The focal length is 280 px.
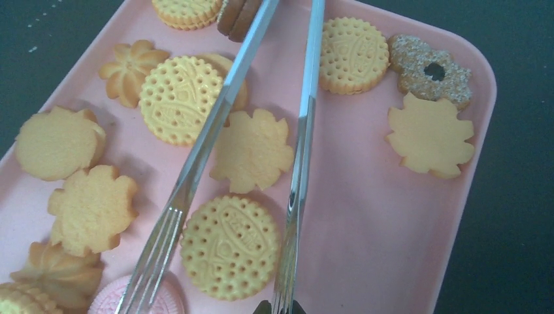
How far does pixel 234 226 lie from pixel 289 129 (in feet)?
0.194

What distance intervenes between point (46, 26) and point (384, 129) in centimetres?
23.0

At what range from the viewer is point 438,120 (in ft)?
0.460

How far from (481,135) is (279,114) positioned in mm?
102

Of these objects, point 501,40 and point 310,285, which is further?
point 501,40

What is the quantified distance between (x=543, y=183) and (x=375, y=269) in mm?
98

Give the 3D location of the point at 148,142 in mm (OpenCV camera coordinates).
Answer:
(-70, -8, 157)

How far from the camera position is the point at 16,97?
0.175 metres

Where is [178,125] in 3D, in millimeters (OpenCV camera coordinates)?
(-48, -16, 142)

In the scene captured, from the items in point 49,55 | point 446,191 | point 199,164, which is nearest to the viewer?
point 199,164

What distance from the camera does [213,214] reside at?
0.133 meters

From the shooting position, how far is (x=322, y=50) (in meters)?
0.157

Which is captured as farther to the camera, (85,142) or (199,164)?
(85,142)

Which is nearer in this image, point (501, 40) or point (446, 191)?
point (446, 191)

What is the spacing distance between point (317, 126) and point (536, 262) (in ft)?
0.403

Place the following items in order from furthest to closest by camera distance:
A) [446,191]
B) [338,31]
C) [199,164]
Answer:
[338,31], [446,191], [199,164]

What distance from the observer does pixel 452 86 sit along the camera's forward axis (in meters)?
0.149

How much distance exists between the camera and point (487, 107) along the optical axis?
143 mm

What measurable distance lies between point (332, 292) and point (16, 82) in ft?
0.743

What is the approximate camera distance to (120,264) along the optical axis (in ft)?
0.449

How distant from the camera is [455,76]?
0.150m

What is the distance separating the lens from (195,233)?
0.130m

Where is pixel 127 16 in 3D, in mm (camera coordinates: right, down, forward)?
(-93, -89, 177)
